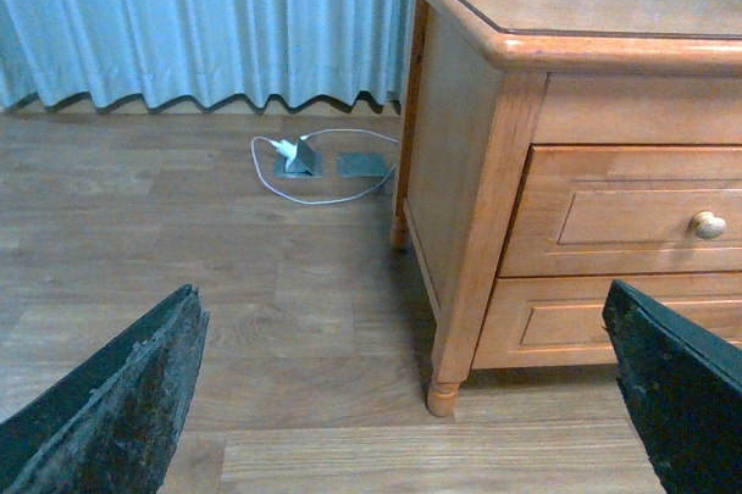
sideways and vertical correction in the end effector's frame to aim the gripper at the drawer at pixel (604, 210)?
Right 23.2 cm / down 16.6 cm.
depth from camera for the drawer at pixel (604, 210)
46.2 cm.
